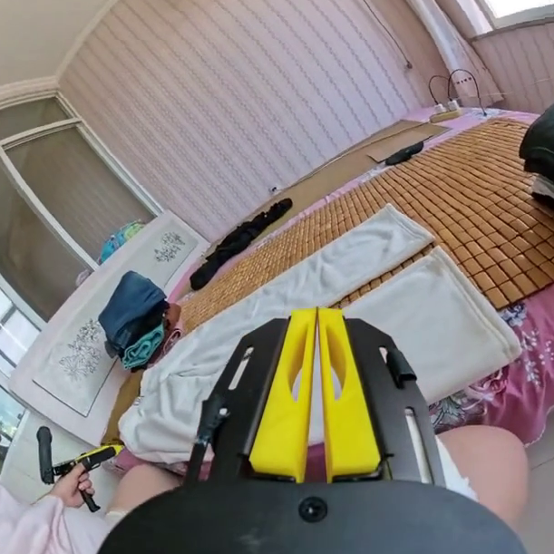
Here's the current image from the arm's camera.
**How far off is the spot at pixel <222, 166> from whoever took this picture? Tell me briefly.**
The depth of the spot at pixel <222, 166> is 194.5 centimeters.

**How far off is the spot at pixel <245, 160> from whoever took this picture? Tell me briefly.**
The depth of the spot at pixel <245, 160> is 190.0 centimeters.

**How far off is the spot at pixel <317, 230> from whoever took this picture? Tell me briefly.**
The depth of the spot at pixel <317, 230> is 82.9 centimeters.

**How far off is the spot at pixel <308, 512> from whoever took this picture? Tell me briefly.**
The depth of the spot at pixel <308, 512> is 4.0 centimeters.

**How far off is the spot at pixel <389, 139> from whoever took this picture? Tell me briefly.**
The depth of the spot at pixel <389, 139> is 119.5 centimeters.

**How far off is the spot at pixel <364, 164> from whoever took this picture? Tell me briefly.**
The depth of the spot at pixel <364, 164> is 111.1 centimeters.

